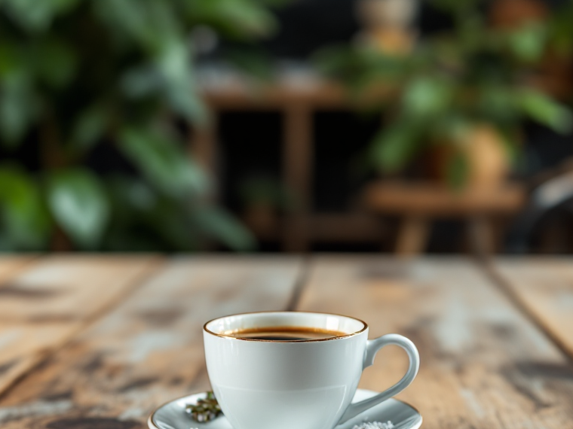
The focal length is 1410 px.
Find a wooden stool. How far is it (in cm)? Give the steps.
Position in the image: (442, 206)
Edge pixels: (365, 204), (517, 211)
Apparent size = sqrt((517 - 365)^2 + (211 - 204)^2) = 152 px
Physical size: about 31.6 cm
Depth = focal length * physical size / apparent size = 1410 * 31.6 / 152 = 293.1 cm
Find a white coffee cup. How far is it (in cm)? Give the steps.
Position in the image: (294, 375)
Edge pixels: (212, 379), (417, 368)
Apparent size = sqrt((417 - 212)^2 + (379 - 368)^2) = 205 px
Physical size: about 11.0 cm
Depth = focal length * physical size / apparent size = 1410 * 11.0 / 205 = 75.7 cm
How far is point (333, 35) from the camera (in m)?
3.957
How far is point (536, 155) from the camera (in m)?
3.944
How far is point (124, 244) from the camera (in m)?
2.673
